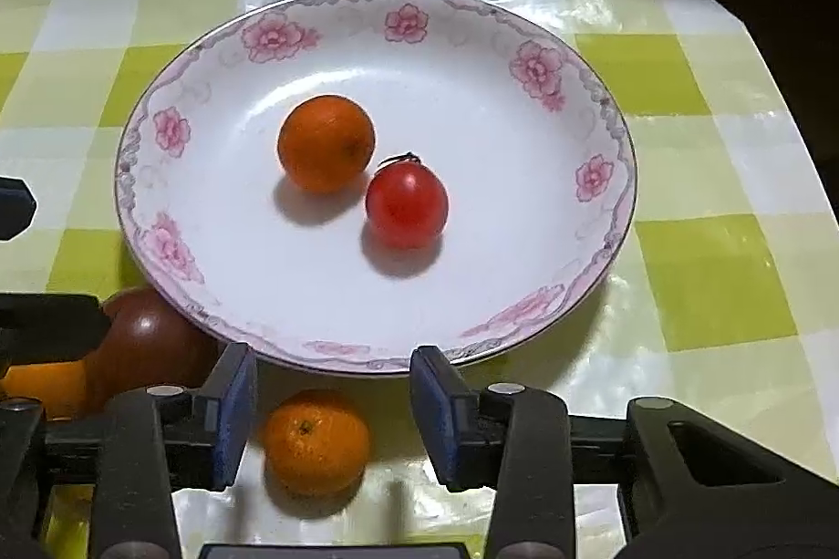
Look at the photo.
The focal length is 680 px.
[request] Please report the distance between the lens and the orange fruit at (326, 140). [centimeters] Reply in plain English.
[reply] It's 23.2 cm away.
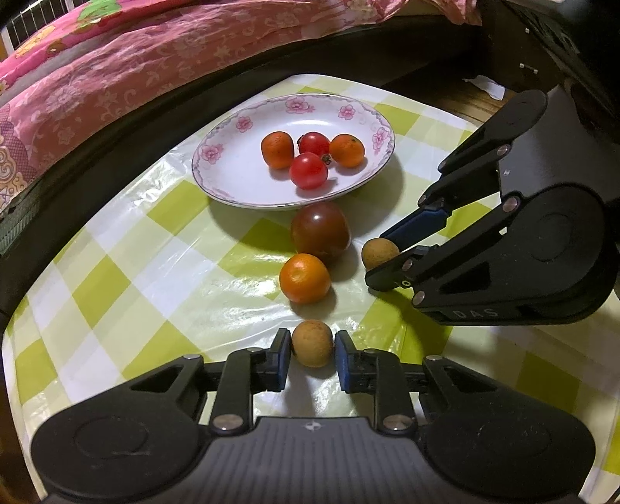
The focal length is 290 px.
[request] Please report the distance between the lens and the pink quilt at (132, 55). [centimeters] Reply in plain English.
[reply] It's 20.6 cm away.
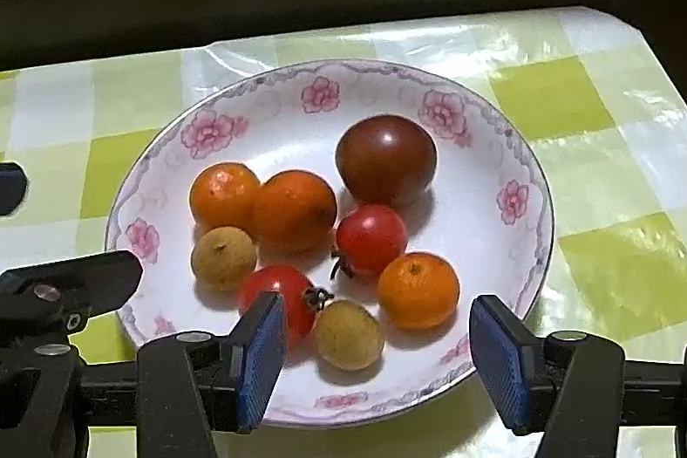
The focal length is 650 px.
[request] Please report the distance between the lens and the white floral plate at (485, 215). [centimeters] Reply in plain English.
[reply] It's 27.1 cm away.
